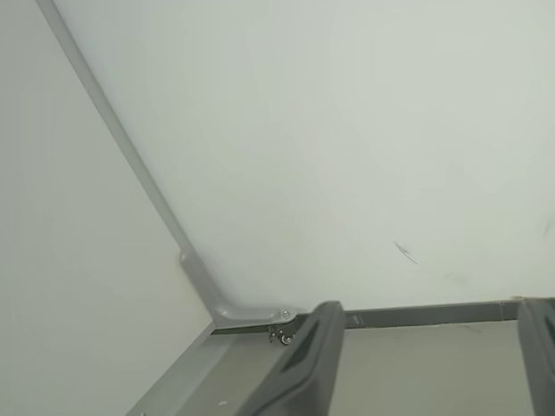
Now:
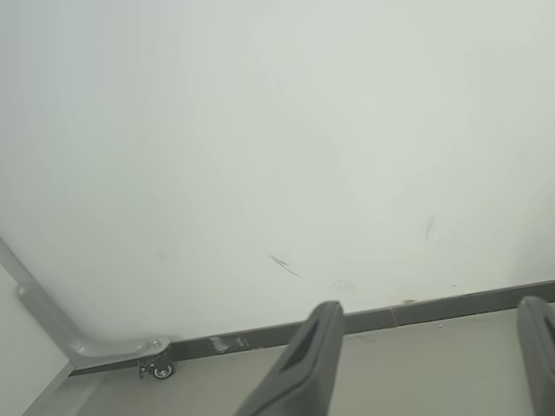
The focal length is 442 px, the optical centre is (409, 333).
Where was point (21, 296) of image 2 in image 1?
[182, 262]
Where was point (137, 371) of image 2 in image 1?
[268, 336]
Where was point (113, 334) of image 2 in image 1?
[247, 304]
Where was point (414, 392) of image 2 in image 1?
[519, 383]
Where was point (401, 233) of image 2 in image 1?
[522, 231]
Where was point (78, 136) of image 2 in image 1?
[248, 128]
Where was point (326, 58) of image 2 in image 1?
[476, 65]
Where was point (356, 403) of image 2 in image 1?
[462, 388]
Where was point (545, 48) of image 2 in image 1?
out of view
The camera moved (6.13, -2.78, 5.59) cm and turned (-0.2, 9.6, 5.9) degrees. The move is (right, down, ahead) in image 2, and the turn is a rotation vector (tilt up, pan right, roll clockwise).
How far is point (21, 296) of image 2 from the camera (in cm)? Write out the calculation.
Match in image 1: (182, 262)
Lens distortion: too large to triangulate
Depth: about 83.2 cm
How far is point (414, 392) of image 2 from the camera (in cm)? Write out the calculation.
Match in image 1: (519, 383)
Lens distortion: small
With the camera's turn undone = (519, 383) rotated by (0.2, -9.6, -5.9) degrees = (447, 373)
Parallax in x = 447 - 414 = 33 px
Pixels from centre = 447 - 409 = 38 px
Depth = (focal length * move right - pixels from centre * move ahead) / parallax = (442 * 6.13 - 38 * 5.59) / 33 = (2709.46 - 212.42) / 33 = 2497.04 / 33 = 75.7 cm
